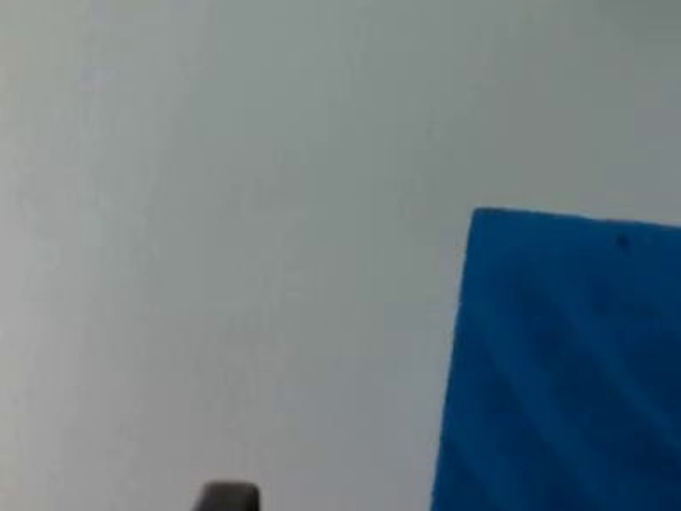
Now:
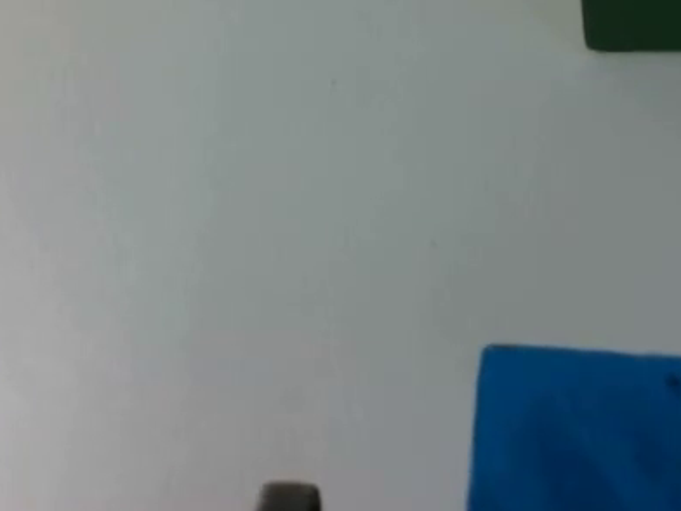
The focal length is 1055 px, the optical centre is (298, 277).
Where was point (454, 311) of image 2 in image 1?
[438, 191]
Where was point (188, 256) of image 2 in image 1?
[206, 132]
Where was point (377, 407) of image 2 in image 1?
[368, 270]
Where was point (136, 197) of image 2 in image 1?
[160, 77]
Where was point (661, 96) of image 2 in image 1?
[628, 12]
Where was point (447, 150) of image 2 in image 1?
[440, 50]
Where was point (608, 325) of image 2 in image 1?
[568, 208]
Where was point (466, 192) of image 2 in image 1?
[455, 88]
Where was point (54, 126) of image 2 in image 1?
[86, 7]
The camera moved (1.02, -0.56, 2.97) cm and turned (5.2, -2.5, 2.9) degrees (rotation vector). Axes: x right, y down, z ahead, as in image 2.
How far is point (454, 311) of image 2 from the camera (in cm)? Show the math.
Same point in image 1: (438, 191)
Lens distortion: small
Corrected for the turn = (438, 191) rotated by (-5.2, 2.5, -2.9) degrees = (482, 279)
Disparity in y = 279 - 311 = -32 px
Pixels from centre = 279 - 277 = 2 px
Depth = (focal length · move down - pixels from centre · move ahead) / disparity = (1055 · (-0.56) - 2 · 2.97) / (-32) = (-590.8 - 5.94) / (-32) = -596.74 / (-32) = 18.6 cm
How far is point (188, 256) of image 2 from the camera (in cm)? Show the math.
Same point in image 1: (206, 132)
Lens distortion: small
Corrected for the turn = (206, 132) rotated by (-5.2, 2.5, -2.9) degrees = (248, 232)
Disparity in x = 248 - 188 = 60 px
Pixels from centre = 248 - 298 = -50 px
Depth = (focal length · move right - pixels from centre · move ahead) / disparity = (1055 · 1.02 - (-50) · 2.97) / 60 = (1076.1 - (-148.5)) / 60 = 1224.6 / 60 = 20.4 cm
